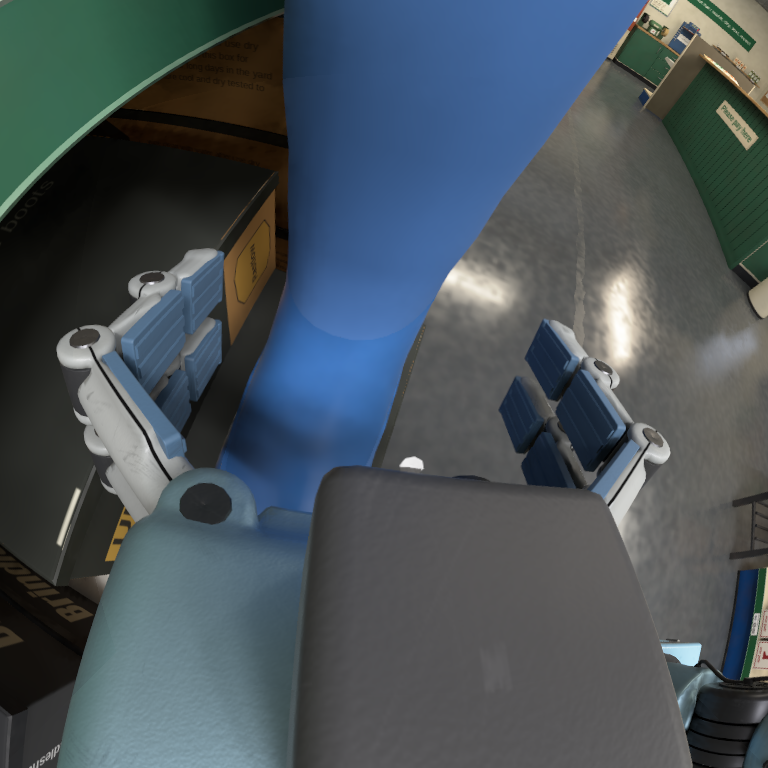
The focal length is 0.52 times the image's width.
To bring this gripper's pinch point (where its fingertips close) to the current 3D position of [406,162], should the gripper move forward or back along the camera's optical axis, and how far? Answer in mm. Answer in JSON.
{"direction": "back", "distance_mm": 54}

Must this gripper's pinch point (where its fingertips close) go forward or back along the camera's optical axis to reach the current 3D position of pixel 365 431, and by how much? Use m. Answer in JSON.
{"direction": "forward", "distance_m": 0.074}

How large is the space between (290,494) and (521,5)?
0.224 metres

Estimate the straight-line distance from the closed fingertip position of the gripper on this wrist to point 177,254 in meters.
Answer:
0.154

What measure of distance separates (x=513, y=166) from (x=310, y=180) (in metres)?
0.065

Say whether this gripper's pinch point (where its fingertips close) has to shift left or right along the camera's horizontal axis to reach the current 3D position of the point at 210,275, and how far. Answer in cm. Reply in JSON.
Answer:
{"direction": "left", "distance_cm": 5.4}

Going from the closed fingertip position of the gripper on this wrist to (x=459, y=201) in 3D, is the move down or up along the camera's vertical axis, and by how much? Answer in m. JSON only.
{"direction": "up", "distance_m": 0.039}

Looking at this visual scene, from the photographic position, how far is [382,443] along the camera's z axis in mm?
322

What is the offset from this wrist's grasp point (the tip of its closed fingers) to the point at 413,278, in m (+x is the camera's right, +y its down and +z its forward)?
(0.014, -0.024, 0.003)

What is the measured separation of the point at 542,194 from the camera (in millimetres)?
1765

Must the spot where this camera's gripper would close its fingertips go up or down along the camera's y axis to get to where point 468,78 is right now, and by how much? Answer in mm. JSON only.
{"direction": "up", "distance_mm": 48}

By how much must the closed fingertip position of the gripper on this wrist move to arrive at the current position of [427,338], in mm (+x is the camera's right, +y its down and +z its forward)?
(143, -129, 1121)

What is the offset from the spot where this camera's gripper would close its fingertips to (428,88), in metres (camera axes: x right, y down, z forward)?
(0.012, -0.048, -0.078)

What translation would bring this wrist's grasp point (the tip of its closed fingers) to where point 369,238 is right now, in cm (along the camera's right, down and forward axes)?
(-0.2, -3.2, -1.9)

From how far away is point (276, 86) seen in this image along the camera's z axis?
232mm

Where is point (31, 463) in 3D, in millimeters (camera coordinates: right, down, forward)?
(-188, 42, 149)

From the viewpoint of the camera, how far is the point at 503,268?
1.474 metres

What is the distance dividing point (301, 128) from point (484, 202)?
2.53 inches

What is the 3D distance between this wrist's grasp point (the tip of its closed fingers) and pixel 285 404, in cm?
8.2

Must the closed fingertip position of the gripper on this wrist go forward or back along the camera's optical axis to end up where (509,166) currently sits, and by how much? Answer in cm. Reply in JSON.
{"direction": "back", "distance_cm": 4.7}
